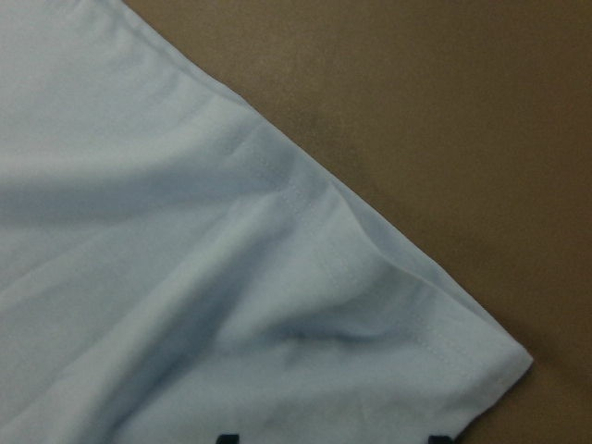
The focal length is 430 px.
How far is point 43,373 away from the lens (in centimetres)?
18.6

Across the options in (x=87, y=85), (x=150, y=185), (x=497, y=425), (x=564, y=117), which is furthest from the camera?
(x=87, y=85)

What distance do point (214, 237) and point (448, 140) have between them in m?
0.11

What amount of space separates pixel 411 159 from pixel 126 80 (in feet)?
0.50

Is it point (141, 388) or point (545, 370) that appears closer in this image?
point (545, 370)

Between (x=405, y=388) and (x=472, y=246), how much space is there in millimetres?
60

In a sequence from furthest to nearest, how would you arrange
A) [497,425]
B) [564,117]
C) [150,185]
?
[150,185] > [564,117] > [497,425]

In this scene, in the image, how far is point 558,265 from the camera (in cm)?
16.0

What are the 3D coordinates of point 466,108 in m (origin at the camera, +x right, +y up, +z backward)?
(0.073, 0.048, -0.185)

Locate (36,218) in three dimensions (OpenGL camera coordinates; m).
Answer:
(-0.127, 0.001, -0.208)

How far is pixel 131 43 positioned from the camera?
0.760ft

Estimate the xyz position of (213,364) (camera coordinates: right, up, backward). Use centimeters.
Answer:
(-3.4, -5.9, -17.3)

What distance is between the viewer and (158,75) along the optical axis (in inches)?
8.73

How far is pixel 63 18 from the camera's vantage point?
0.810 feet

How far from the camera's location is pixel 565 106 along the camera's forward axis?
17.7 centimetres

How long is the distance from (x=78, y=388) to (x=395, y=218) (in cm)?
15.2

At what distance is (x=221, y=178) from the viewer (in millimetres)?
197

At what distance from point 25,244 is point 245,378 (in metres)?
0.13

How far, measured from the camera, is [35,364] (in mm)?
188

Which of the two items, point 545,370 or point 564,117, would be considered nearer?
point 545,370

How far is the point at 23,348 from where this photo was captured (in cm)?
19.2

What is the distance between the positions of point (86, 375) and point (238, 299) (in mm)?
73

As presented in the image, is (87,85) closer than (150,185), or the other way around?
(150,185)
